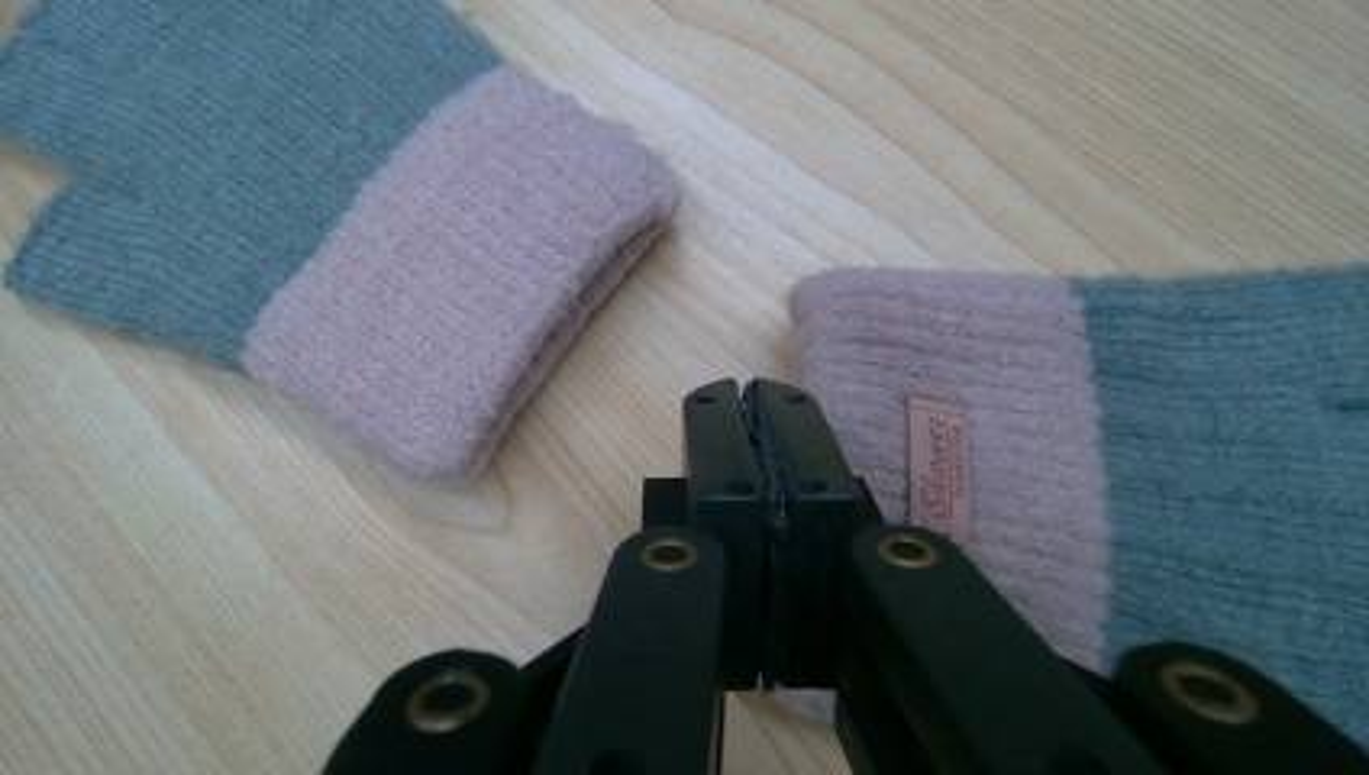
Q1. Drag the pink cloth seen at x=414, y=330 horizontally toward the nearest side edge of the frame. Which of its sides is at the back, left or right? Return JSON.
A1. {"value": "right"}

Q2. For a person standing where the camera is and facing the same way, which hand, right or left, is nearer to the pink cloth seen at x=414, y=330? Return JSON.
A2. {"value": "left"}

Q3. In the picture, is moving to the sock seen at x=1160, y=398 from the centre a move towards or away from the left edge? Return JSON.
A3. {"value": "away from"}

